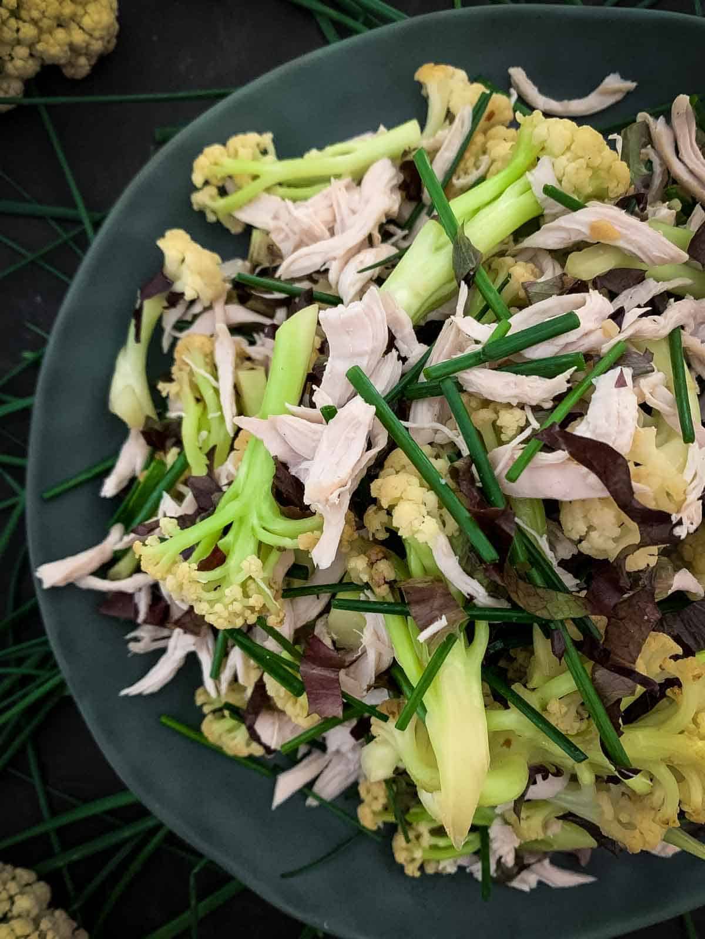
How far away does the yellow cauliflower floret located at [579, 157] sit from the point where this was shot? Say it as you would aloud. Thirty-two centimetres.
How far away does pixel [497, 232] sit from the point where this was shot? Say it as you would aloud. Thirty-three centimetres.
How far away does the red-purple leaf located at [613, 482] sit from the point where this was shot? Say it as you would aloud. Twenty-eight centimetres.
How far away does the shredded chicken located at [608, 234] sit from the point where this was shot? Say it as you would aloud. Thirty-one centimetres.
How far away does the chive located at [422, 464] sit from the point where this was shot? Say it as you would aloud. Thirty centimetres.
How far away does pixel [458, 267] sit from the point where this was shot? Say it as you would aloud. Thirty-two centimetres.
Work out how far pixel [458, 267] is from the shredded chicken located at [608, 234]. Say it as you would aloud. Four centimetres.
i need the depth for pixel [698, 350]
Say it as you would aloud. Thirty-two centimetres.
